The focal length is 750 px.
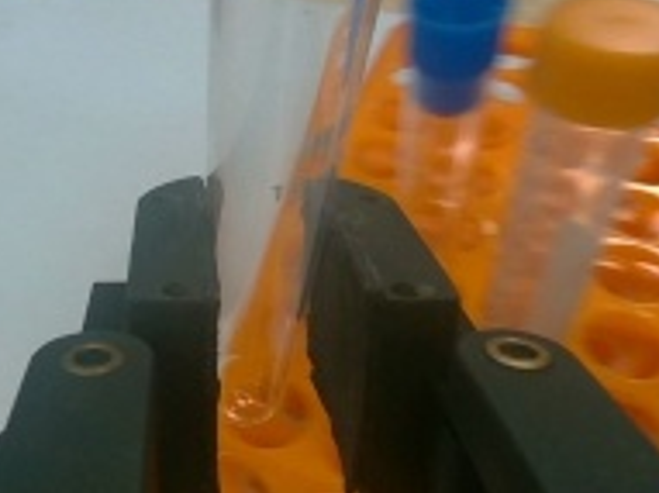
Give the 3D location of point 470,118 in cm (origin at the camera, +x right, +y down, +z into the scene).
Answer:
(2.4, -2.3, 13.8)

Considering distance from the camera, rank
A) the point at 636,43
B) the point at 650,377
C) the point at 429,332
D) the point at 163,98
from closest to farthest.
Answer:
the point at 429,332
the point at 636,43
the point at 650,377
the point at 163,98

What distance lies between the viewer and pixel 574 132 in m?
0.12

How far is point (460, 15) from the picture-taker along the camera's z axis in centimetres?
12.3

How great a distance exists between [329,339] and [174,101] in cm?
24.8

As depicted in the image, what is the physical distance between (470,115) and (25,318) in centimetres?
16.2

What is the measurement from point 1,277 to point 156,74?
0.434 feet

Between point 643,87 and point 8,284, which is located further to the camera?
point 8,284

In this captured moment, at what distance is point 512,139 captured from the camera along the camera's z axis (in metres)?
0.23

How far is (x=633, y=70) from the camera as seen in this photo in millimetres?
106

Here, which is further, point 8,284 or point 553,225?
point 8,284

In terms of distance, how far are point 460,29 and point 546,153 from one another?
2.3 cm

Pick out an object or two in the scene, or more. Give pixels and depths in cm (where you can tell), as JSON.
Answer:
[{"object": "clear glass tube", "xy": [288, 98]}, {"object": "blue-capped tubes", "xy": [453, 53], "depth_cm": 12.4}]

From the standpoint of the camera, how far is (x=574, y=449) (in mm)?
64

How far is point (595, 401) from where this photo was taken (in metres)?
0.07

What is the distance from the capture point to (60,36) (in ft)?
1.17

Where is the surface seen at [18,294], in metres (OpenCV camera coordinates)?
(-0.104, 0.016, 0.239)

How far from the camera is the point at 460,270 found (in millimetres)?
189
